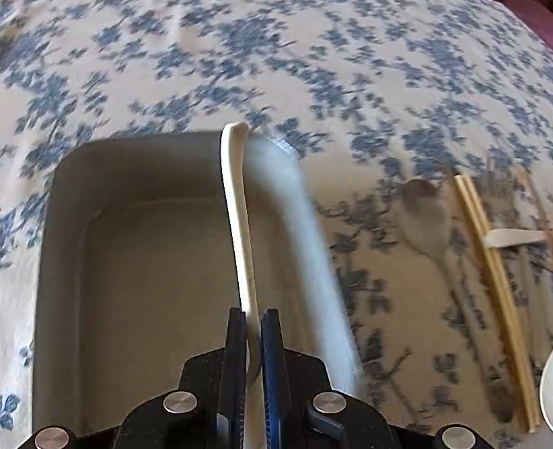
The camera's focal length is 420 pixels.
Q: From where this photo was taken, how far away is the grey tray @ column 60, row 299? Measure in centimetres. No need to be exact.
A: 16 cm.
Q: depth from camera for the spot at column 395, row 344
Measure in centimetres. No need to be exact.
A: 21 cm.
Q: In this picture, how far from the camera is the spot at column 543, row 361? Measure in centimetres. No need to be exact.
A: 22 cm.
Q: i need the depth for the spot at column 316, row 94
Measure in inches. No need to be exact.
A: 13 in.
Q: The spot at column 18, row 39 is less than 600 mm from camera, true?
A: Yes.
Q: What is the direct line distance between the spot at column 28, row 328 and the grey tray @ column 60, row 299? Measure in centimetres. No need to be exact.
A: 4 cm.
